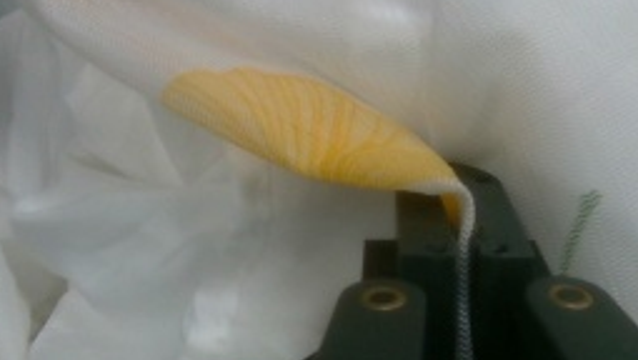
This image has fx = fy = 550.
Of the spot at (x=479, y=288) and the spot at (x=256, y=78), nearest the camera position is the spot at (x=479, y=288).
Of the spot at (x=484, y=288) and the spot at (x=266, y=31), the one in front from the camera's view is the spot at (x=484, y=288).
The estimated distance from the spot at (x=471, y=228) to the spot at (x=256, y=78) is 45 mm.
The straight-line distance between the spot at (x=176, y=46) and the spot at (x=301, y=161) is 29 mm.
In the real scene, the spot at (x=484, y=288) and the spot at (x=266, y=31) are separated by 56 mm, point to point.
